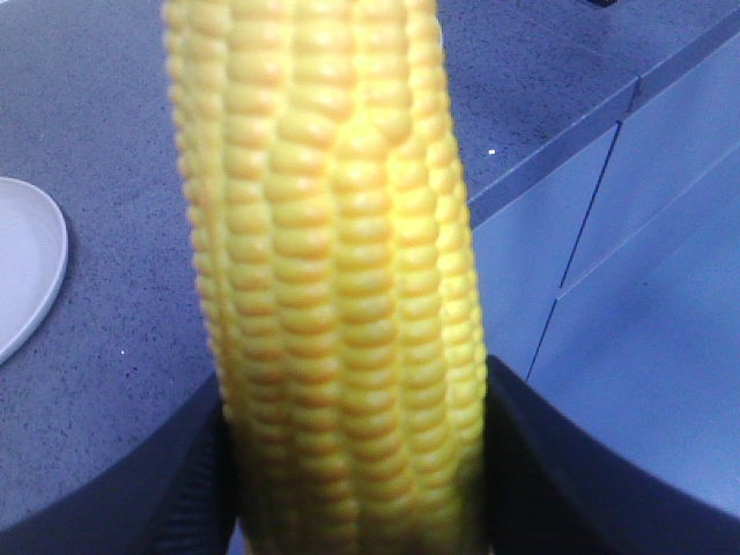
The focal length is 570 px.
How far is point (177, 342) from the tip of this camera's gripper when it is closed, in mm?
289

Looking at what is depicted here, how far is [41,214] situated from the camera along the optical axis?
460 millimetres

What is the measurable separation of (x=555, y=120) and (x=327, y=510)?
1.605 ft

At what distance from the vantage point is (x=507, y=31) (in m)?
0.595

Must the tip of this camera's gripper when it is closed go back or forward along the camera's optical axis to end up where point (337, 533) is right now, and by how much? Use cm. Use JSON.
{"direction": "back", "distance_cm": 3.3}

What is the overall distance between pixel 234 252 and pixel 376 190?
22mm

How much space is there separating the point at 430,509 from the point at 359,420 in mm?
20

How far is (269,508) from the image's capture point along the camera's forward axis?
0.300ft

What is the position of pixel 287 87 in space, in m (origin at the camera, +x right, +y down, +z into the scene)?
(-0.009, -0.022, 0.076)

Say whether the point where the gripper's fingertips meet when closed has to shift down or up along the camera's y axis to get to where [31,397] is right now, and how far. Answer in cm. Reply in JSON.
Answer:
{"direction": "down", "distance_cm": 6.2}

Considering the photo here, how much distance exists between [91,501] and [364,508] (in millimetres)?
38

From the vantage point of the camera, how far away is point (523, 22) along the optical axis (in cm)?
60.4

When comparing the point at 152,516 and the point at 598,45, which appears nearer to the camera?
the point at 152,516

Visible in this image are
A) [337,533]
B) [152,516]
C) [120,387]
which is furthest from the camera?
[120,387]

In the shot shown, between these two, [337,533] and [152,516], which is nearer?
[152,516]

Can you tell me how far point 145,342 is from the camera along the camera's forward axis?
38.5 centimetres

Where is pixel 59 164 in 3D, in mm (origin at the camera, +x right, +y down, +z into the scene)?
(-262, -80, 510)

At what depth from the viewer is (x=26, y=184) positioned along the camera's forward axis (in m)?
0.481

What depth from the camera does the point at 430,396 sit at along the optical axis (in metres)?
0.086

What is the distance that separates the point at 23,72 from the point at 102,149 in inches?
7.23

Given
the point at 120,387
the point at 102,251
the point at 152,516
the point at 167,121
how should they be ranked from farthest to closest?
the point at 167,121, the point at 102,251, the point at 120,387, the point at 152,516

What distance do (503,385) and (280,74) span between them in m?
0.061

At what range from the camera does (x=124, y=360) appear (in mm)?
378

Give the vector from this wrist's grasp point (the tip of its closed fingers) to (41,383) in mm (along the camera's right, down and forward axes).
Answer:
(-205, 55, 255)

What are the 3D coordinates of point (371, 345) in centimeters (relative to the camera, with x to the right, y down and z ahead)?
(0.2, 1.3, 8.1)

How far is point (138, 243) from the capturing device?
0.440 meters

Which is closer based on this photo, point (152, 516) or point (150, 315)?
point (152, 516)
